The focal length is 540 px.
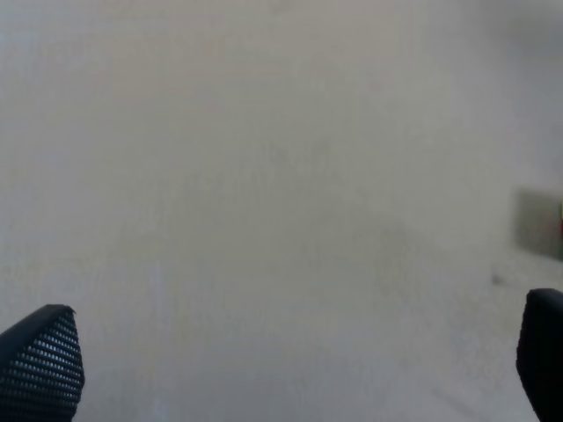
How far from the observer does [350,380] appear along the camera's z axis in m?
0.36

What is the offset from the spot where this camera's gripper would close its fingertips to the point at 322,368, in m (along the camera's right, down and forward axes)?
(0.022, 0.077, 0.240)

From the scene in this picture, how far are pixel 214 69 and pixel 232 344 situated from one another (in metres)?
0.27

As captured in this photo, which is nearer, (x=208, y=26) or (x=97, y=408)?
(x=97, y=408)

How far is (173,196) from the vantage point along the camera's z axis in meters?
0.43

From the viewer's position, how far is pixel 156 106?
19.22 inches

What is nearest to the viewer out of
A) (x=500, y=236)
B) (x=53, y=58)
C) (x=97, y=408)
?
(x=97, y=408)

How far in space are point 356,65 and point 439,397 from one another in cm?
31.1

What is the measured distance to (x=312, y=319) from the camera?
379 mm

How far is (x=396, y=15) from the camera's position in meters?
0.56

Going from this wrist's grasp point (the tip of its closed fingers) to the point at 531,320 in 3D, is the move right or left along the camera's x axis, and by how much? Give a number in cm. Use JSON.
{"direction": "right", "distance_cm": 4.9}

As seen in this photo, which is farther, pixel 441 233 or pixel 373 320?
pixel 441 233

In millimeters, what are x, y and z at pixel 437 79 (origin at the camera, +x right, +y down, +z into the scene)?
(144, -124, 506)

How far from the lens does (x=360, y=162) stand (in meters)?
0.45

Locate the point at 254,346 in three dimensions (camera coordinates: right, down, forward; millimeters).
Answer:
(-20, 92, 368)

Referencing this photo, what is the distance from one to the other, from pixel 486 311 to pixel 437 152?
5.69 inches

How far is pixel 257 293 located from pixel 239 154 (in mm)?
130

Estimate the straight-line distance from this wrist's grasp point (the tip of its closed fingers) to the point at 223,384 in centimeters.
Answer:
25.4

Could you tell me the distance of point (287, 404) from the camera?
1.141 ft

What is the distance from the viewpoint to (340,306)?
0.38 m

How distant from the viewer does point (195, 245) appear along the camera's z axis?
411 mm

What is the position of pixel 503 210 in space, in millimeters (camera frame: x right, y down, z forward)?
(173, -1, 427)

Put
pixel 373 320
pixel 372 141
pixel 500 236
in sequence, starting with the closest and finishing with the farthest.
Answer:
pixel 373 320, pixel 500 236, pixel 372 141

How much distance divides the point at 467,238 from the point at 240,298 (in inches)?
7.05

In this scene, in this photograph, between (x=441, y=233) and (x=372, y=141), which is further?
(x=372, y=141)

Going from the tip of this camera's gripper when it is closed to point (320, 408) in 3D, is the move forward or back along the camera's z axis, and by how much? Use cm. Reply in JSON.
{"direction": "forward", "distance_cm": 22.7}

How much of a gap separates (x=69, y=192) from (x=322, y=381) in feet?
0.82
